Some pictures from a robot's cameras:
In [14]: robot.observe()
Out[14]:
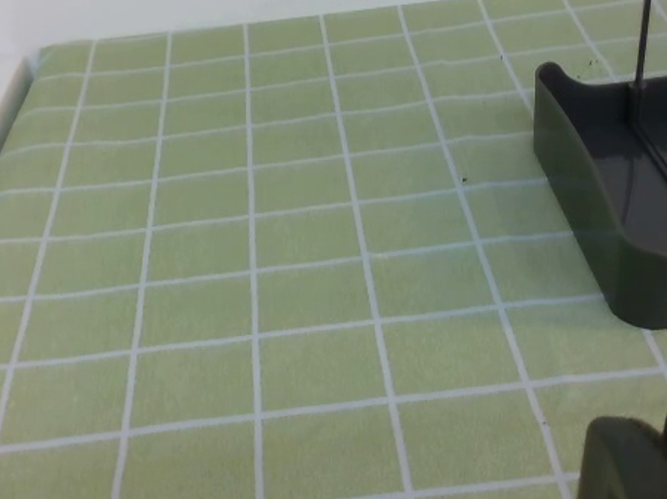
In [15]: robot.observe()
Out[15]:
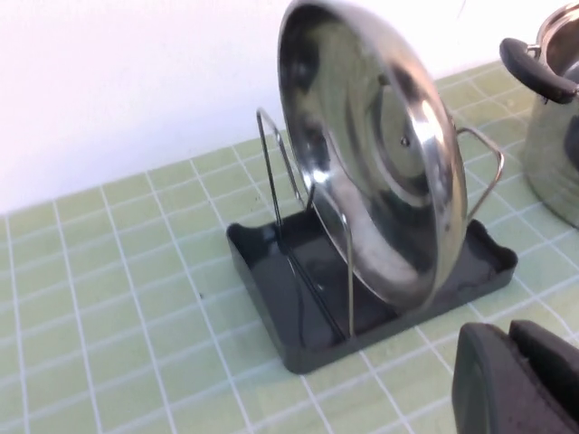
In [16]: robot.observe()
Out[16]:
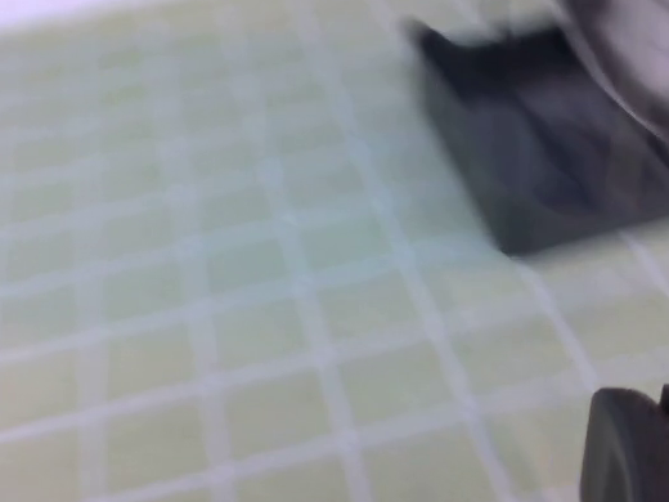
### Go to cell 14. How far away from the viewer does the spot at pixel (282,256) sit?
402 mm from the camera.

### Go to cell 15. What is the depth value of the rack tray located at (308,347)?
433 mm from the camera.

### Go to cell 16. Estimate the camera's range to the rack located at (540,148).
I'd say 406 mm.

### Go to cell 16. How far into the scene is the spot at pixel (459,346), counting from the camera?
The depth is 327 mm.

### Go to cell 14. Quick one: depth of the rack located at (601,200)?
It's 358 mm away.

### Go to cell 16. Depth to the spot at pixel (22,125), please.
Somewhere near 484 mm.

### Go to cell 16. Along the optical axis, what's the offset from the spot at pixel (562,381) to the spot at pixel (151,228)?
The spot at pixel (151,228) sits 94 mm further back.

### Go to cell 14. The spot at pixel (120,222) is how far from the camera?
About 433 mm from the camera.

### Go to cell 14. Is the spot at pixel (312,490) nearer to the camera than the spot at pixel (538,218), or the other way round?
The spot at pixel (312,490) is nearer.

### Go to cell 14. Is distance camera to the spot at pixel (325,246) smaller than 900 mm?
Yes.

